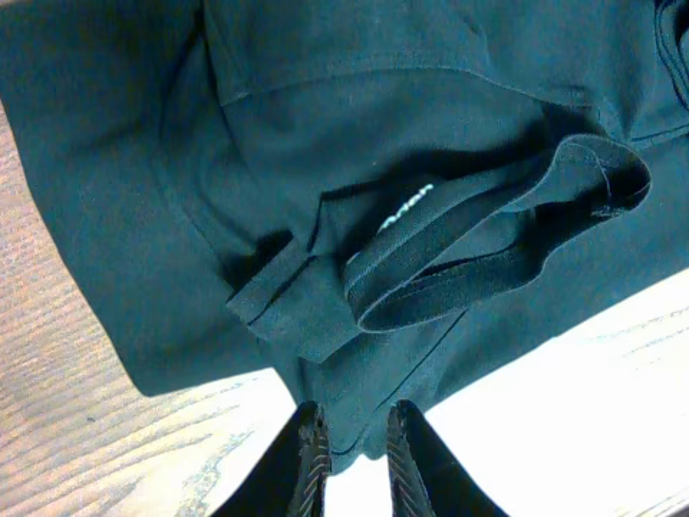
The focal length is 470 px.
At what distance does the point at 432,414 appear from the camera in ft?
0.831

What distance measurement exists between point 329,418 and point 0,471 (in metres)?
0.167

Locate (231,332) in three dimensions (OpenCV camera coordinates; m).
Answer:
(-0.053, 0.035, 0.223)

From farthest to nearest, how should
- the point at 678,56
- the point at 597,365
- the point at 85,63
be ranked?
the point at 597,365 > the point at 678,56 > the point at 85,63

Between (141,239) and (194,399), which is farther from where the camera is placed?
(194,399)

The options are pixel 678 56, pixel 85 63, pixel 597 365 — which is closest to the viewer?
pixel 85 63

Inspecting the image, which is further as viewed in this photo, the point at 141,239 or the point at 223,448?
the point at 223,448

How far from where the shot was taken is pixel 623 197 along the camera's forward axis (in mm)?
200

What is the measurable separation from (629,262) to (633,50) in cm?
10.7

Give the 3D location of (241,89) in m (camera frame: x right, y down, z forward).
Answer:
(-0.043, -0.071, 0.197)

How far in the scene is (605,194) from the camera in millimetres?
208

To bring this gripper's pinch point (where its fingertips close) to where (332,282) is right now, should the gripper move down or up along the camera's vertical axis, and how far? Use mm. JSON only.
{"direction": "up", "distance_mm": 23}

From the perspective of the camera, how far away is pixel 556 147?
0.624 feet

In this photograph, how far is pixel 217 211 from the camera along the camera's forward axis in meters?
0.213

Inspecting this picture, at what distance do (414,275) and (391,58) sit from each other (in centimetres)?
9.2

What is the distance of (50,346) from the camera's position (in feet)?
0.738

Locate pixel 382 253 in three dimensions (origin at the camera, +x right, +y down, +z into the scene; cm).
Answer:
(1.5, -0.2, 18.8)

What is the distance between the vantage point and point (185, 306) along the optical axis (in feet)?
0.727

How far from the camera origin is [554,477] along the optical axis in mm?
268

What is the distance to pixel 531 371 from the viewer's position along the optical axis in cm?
25.6

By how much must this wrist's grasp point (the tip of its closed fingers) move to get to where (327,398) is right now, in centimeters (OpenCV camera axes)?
(-0.9, 2.9, 11.4)

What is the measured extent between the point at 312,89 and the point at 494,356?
0.160 metres

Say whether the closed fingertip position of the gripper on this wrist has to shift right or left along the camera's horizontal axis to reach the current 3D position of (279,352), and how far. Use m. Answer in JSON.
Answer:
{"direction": "left", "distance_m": 0.032}

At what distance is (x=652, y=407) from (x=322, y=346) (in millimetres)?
208

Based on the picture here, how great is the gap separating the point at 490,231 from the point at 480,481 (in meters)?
0.147

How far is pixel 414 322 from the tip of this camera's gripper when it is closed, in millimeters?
113

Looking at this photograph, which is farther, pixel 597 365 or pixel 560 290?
pixel 597 365
